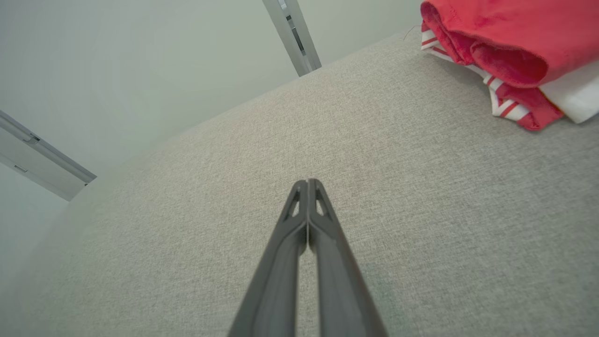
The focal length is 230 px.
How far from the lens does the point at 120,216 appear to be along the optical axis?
1.075ft

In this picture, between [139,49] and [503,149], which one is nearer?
[503,149]

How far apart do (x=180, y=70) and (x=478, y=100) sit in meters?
0.747

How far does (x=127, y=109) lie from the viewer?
768 millimetres

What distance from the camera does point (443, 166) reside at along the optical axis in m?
0.170

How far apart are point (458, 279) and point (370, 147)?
0.118 meters

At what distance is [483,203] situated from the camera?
144 mm

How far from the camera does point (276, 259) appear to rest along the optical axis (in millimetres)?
66

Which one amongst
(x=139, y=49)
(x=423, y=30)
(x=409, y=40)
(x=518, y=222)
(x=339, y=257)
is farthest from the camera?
(x=139, y=49)

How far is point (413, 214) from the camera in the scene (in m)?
0.158

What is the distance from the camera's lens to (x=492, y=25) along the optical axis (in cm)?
17.9

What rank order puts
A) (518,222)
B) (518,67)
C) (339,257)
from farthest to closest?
(518,67)
(518,222)
(339,257)

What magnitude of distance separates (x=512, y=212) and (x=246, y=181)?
0.719ft

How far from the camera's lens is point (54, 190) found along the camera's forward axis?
32.70 inches

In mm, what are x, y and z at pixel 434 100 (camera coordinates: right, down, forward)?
(129, -62, 215)

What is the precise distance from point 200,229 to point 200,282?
54 millimetres

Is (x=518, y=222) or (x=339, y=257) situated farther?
(x=518, y=222)

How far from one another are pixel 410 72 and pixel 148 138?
907 mm

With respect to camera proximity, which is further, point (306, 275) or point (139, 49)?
point (139, 49)

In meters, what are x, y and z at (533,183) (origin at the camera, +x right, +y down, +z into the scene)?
(0.149, 0.011, 0.139)

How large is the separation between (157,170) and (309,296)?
33.5 centimetres

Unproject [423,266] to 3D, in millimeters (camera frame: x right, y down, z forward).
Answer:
(76, 61, 138)

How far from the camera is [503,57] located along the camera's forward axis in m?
0.170
